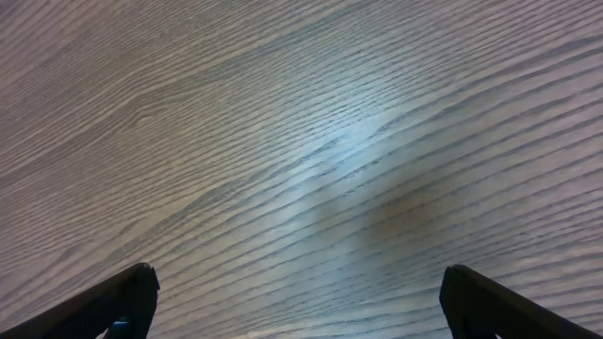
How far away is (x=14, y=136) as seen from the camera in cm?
30.5

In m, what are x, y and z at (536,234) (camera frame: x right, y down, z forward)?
(0.155, 0.043, 0.197)

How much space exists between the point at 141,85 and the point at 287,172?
0.15 m

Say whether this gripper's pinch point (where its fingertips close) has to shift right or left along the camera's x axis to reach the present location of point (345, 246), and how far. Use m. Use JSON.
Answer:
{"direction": "right", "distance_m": 0.035}

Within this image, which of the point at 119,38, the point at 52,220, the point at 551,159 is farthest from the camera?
the point at 52,220

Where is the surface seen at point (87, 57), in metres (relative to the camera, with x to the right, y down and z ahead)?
(-0.198, -0.103, 0.283)

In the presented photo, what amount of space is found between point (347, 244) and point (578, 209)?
5.85 inches

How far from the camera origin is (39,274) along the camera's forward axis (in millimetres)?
299

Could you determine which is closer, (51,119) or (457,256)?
(457,256)

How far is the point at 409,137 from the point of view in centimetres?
21.5

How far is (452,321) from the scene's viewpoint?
0.09 m

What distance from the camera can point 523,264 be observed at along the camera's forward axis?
7.83 inches

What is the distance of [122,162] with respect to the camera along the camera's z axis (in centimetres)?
27.4

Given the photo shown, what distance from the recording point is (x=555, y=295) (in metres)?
0.20

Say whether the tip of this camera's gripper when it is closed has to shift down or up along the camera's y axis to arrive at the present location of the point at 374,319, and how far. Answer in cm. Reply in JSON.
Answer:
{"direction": "down", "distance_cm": 7.6}

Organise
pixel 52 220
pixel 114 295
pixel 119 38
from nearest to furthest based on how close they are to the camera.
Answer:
pixel 114 295
pixel 119 38
pixel 52 220

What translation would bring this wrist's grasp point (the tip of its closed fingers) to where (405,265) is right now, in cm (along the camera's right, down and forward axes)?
(7.6, 3.4, 12.2)

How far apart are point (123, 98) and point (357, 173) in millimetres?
217

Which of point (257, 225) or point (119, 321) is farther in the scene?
point (257, 225)

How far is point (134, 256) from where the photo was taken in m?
0.27

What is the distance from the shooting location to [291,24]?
23.5 cm

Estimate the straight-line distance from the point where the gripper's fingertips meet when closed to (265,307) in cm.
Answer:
16.8

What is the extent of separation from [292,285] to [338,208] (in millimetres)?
71

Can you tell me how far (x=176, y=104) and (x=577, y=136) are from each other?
290 mm

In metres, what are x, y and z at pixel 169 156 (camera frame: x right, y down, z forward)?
(-0.112, -0.010, 0.262)

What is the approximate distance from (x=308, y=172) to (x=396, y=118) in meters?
0.07

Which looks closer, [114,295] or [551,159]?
[114,295]
